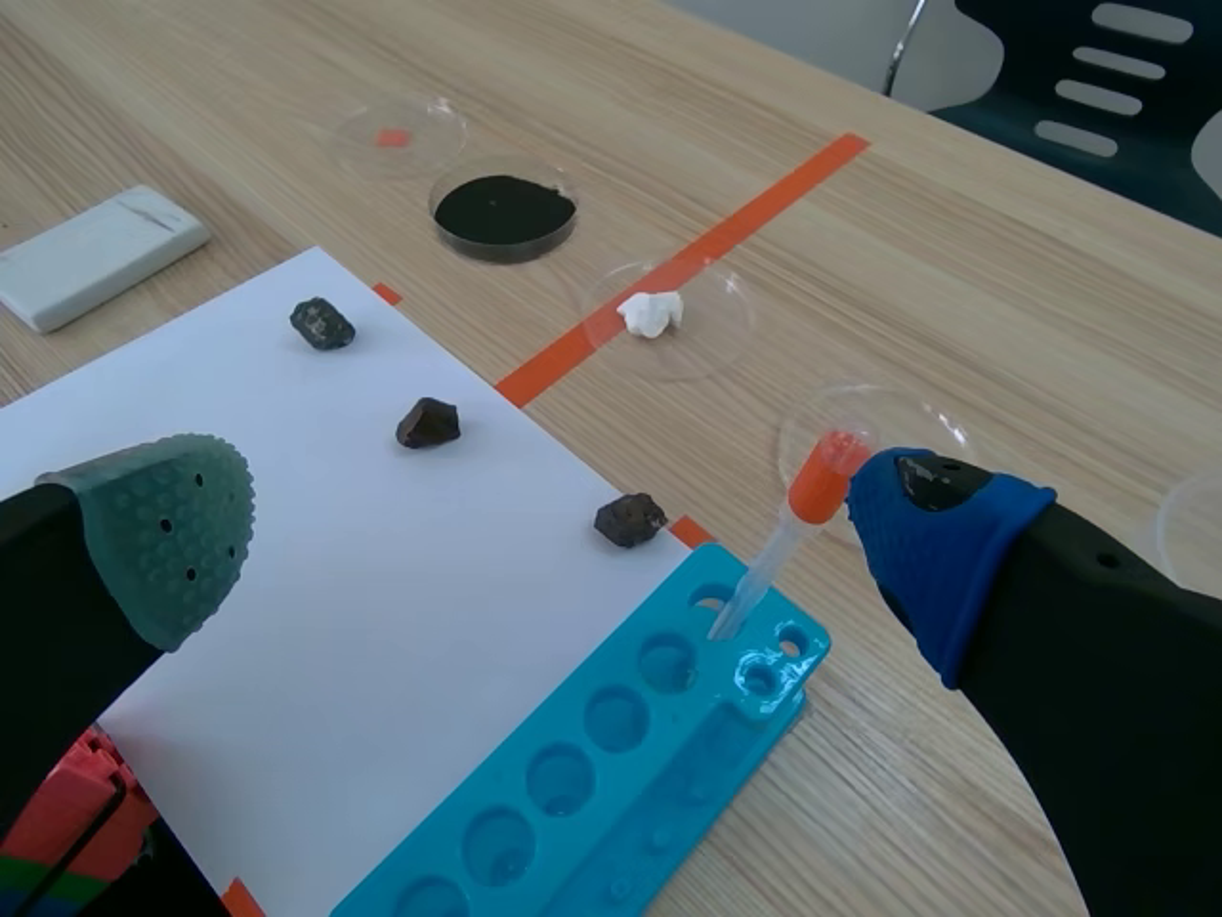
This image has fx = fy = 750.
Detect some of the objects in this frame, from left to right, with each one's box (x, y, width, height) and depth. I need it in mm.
1. white paper sheet: [0, 250, 687, 667]; 311 mm
2. white rectangular box: [0, 185, 210, 147]; 383 mm
3. dark rock: [290, 298, 65, 54]; 365 mm
4. clear petri dish: [332, 96, 136, 84]; 494 mm
5. blue test tube rack: [332, 544, 499, 373]; 194 mm
6. dark rock: [395, 397, 65, 52]; 337 mm
7. clear petri dish: [428, 155, 151, 109]; 447 mm
8. clear petri dish: [580, 260, 176, 120]; 401 mm
9. dark rock: [594, 493, 74, 55]; 305 mm
10. white cotton ball: [617, 292, 67, 46]; 383 mm
11. orange pipette: [708, 430, 163, 210]; 162 mm
12. clear petri dish: [777, 380, 203, 166]; 366 mm
13. black chair: [934, 0, 288, 235]; 999 mm

